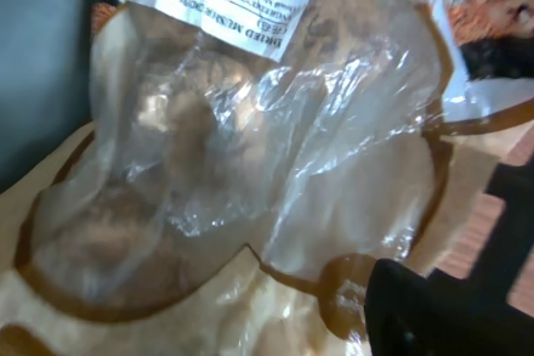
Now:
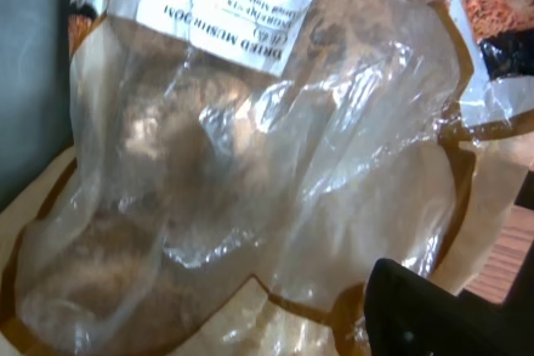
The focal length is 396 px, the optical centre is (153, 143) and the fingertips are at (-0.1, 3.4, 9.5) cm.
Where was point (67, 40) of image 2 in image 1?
[90, 24]
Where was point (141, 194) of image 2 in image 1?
[149, 165]
